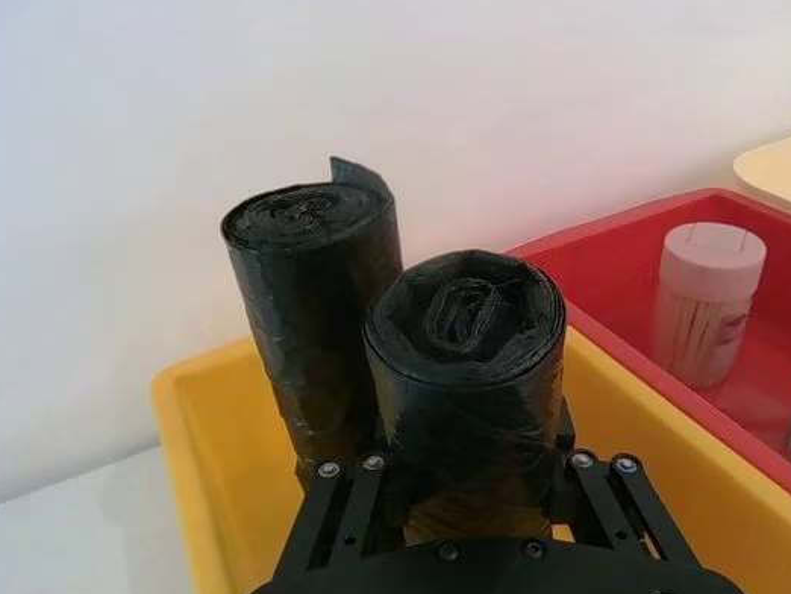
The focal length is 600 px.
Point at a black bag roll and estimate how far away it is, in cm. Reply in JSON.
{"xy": [312, 250], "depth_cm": 15.0}
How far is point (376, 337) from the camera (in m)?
0.127
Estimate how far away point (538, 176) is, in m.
0.377
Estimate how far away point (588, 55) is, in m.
0.352
